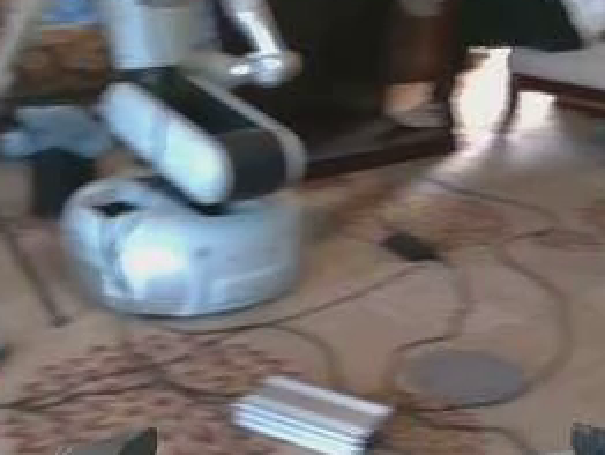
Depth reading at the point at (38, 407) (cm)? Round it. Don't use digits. One hundred seventy-three centimetres.
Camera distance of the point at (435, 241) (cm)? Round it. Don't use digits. Two hundred sixty-three centimetres.
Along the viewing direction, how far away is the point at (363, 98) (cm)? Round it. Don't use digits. Three hundred thirty-two centimetres.
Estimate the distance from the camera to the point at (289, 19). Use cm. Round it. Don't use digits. Two hundred ninety-six centimetres.
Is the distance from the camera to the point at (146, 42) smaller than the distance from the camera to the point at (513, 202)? Yes.
